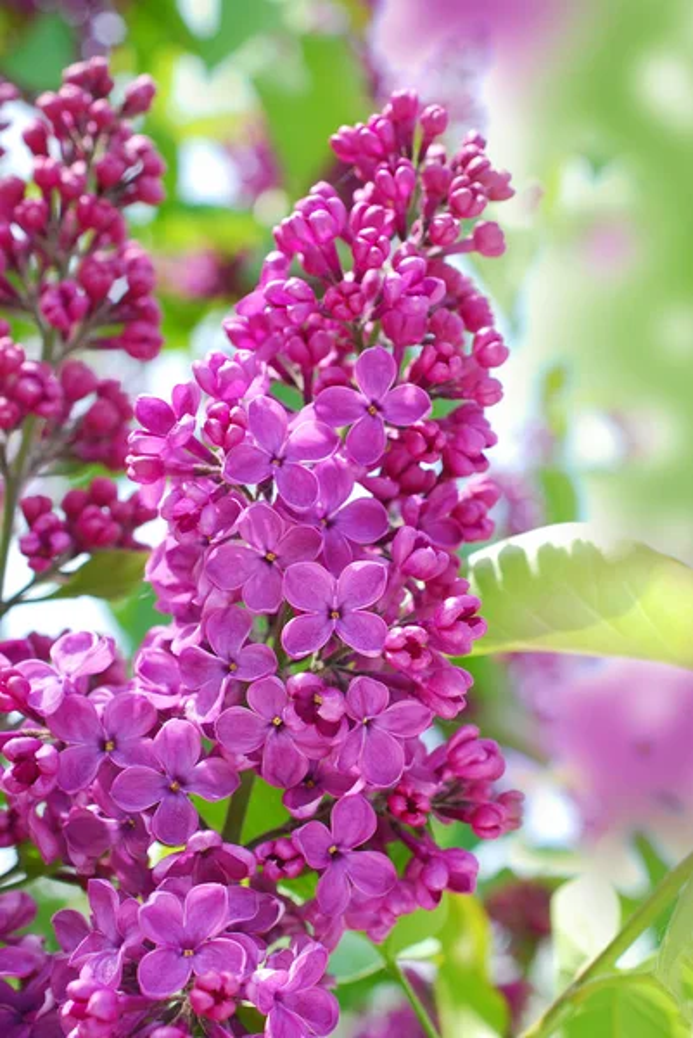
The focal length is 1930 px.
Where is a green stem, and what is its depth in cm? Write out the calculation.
Pixel: (237, 808)
Endpoints: (227, 841), (249, 770)
Apparent size = sqrt((249 - 227)**2 + (841 - 770)**2) = 74 px
Actual size ~ 1.2 cm
Depth = focal length * actual size / apparent size = 1930 * 1.2 / 74 = 31.3 cm
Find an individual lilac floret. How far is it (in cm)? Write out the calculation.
Pixel: (173, 782)
Endpoints: (152, 832), (201, 739)
Apparent size = sqrt((201 - 152)**2 + (832 - 739)**2) = 105 px
Actual size ~ 1.6 cm
Depth = focal length * actual size / apparent size = 1930 * 1.6 / 105 = 29.4 cm
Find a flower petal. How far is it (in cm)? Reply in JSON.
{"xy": [204, 912], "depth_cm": 27.6}
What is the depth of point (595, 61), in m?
0.154
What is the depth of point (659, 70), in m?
0.156
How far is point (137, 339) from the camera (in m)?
0.401
